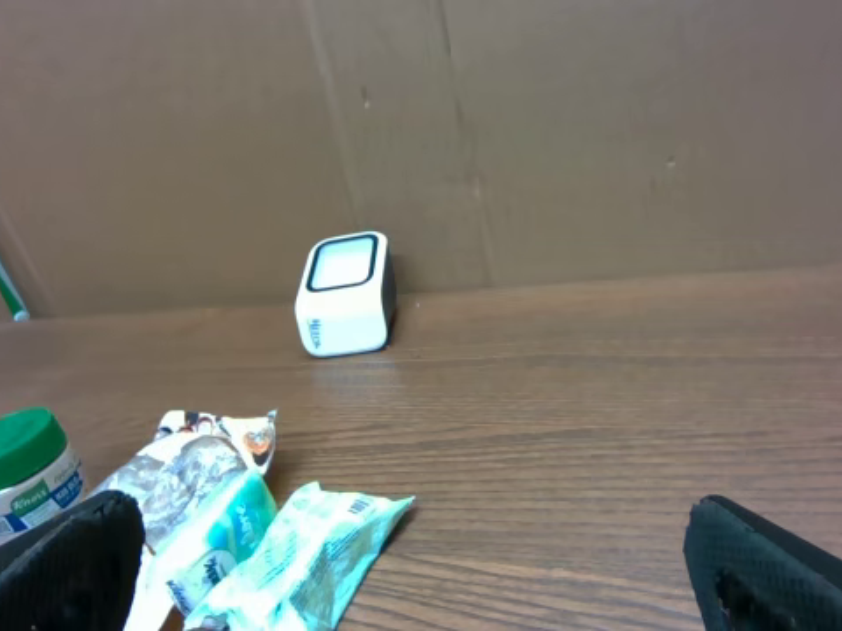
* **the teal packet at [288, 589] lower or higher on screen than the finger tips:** lower
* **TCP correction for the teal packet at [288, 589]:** left: 0.064 m and down: 0.167 m
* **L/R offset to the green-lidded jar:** left: 0.263 m
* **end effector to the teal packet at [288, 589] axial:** 0.123 m
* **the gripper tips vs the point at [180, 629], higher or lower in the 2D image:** higher
